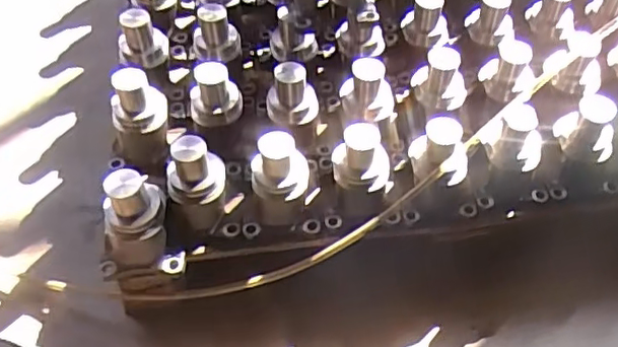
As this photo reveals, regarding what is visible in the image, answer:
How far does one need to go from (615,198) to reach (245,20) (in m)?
0.790

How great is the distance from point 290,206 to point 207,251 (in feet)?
0.464

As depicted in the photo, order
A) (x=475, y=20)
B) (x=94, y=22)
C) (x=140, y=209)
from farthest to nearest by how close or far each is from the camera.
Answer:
1. (x=94, y=22)
2. (x=475, y=20)
3. (x=140, y=209)

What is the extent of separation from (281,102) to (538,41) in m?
0.440

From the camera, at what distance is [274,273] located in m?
0.902

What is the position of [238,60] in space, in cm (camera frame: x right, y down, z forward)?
(-12.5, -20.3, 112.2)

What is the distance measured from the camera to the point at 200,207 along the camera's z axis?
0.895 metres

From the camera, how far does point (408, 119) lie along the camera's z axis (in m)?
1.052

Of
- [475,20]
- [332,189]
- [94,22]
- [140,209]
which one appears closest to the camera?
[140,209]

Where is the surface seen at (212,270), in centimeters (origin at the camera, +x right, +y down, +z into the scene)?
(-13.9, 14.1, 91.8)

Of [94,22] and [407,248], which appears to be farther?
[94,22]

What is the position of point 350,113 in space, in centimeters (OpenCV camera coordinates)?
(6.7, -9.7, 99.0)

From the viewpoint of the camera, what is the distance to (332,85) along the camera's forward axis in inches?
42.99

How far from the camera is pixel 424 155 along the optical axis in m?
0.869

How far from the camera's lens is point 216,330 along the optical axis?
98.8 cm

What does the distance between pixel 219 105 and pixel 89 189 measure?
0.357 m

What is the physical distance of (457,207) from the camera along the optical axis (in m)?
0.902

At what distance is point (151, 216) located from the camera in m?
0.850

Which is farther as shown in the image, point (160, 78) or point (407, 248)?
point (160, 78)

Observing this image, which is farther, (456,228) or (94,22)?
(94,22)

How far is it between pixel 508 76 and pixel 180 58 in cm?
62.8

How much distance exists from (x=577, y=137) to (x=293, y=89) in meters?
0.436

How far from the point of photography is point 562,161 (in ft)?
2.966
